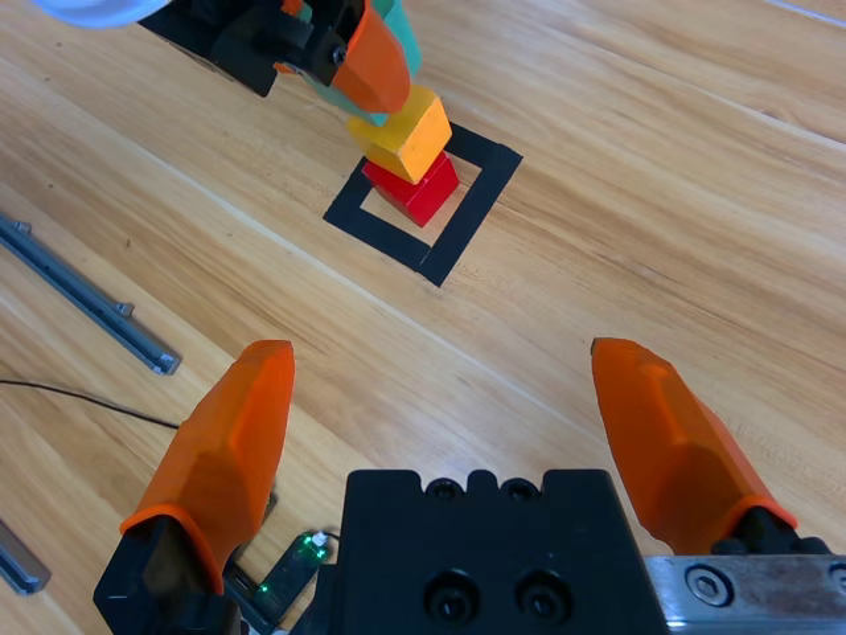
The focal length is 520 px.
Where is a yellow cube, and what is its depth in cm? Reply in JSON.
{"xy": [403, 146], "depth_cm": 27.2}
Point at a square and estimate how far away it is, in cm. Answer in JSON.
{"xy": [497, 162], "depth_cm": 34.4}
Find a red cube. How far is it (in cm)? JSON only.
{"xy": [418, 201], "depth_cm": 32.1}
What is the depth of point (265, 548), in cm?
34.2
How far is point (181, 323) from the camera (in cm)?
38.5
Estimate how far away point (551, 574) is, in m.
0.07
